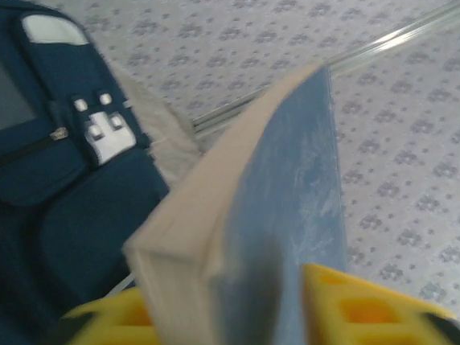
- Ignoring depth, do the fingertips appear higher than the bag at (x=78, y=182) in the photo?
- no
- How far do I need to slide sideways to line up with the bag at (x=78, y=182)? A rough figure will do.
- 19 cm to the left
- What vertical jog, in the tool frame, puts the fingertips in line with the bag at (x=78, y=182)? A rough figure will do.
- 9 cm down
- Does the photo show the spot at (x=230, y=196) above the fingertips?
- yes
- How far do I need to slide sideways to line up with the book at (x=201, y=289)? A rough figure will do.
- 1 cm to the left
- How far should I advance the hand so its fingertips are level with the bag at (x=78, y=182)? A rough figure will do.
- 22 cm
